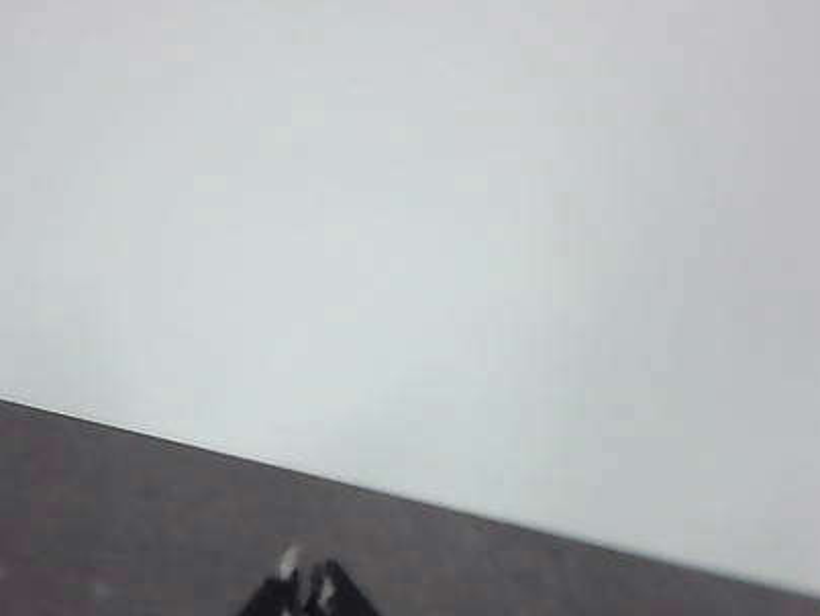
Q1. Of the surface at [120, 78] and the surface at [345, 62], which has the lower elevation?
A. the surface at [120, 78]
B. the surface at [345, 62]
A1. A. the surface at [120, 78]

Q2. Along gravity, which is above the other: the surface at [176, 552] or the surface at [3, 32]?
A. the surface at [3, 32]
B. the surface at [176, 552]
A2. A. the surface at [3, 32]

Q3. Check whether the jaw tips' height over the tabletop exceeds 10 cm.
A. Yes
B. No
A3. A. Yes

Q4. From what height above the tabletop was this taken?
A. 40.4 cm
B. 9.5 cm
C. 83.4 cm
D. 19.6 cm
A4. A. 40.4 cm

